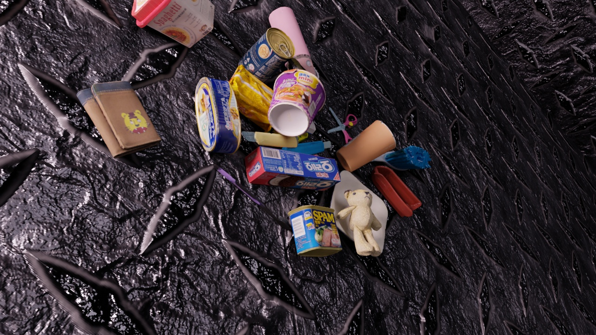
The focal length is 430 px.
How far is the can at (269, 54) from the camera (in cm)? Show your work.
Edge pixels: (287, 36), (252, 74)
Real size parallel to the image plane: about 11.3 cm
Size in the image = sqrt((287 - 252)^2 + (74 - 36)^2) = 52 px
Depth = focal length * real size / size in the image = 430 * 11.3 / 52 = 93.4 cm
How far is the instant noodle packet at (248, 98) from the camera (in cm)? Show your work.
Edge pixels: (239, 65), (268, 131)
Real size parallel to the image plane: about 15.1 cm
Size in the image = sqrt((268 - 239)^2 + (131 - 65)^2) = 72 px
Depth = focal length * real size / size in the image = 430 * 15.1 / 72 = 90.2 cm
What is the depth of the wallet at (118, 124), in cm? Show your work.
Edge pixels: (99, 83), (138, 151)
Real size parallel to the image plane: about 12.3 cm
Size in the image = sqrt((138 - 99)^2 + (151 - 83)^2) = 78 px
Depth = focal length * real size / size in the image = 430 * 12.3 / 78 = 67.8 cm
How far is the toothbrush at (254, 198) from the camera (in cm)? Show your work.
Edge pixels: (217, 168), (290, 230)
Real size parallel to the image plane: about 17.7 cm
Size in the image = sqrt((290 - 217)^2 + (230 - 168)^2) = 96 px
Depth = focal length * real size / size in the image = 430 * 17.7 / 96 = 79.3 cm
